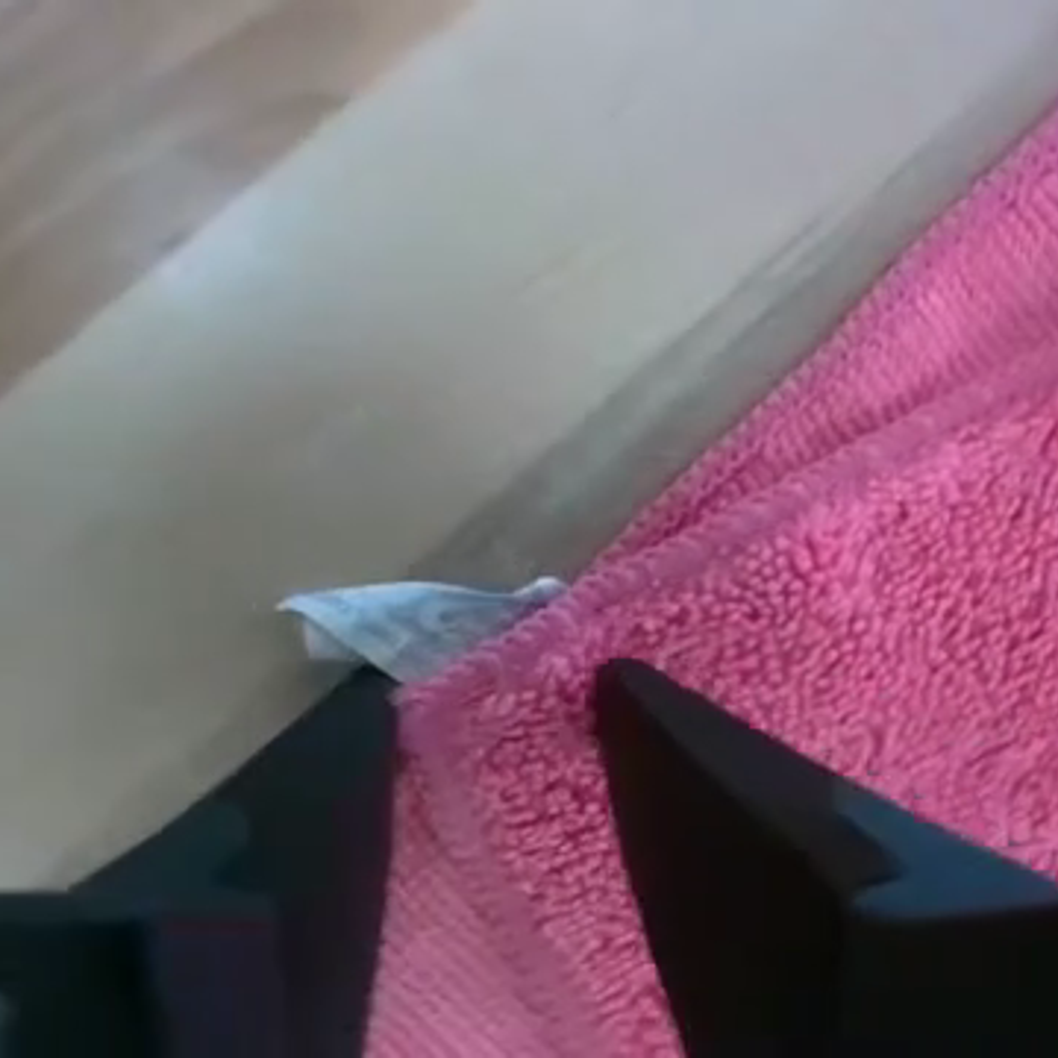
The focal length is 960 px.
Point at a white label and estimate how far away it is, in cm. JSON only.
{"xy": [404, 621], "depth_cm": 10.6}
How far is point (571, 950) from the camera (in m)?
0.114
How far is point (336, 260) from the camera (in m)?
0.104
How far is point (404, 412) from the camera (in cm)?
10.7
